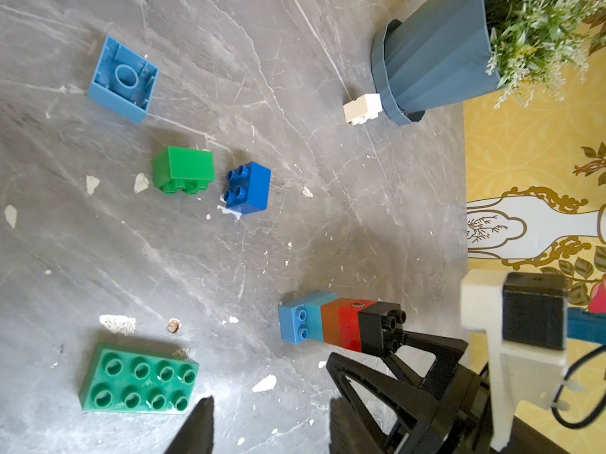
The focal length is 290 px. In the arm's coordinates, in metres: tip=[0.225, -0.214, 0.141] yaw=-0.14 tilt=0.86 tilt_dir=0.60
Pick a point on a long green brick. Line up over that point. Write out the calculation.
Long green brick: pixel (139, 381)
Where the gripper would land: (141, 341)
Error right in the picture ≈ -0.007 m
Error up in the picture ≈ -0.018 m
Picture right, in the arm's axes = (cos(yaw), sin(yaw)) = (cos(-0.14), sin(-0.14)) = (0.990, -0.140)
Picture up, in the arm's axes = (-sin(yaw), cos(yaw)) = (0.140, 0.990)
Move = error right × picture right + error up × picture up = -0.007 × (0.990, -0.140) + (-0.018) × (0.140, 0.990) = (-0.009, -0.017) m
New position = tip + move = (0.225, -0.214) + (-0.009, -0.017) = (0.216, -0.231) m
Length of the move = √((-0.009)² + (-0.017)²) = 0.019 m
Lined up to begin with (within 0.02 m)? 0.019 < 0.02, so yes
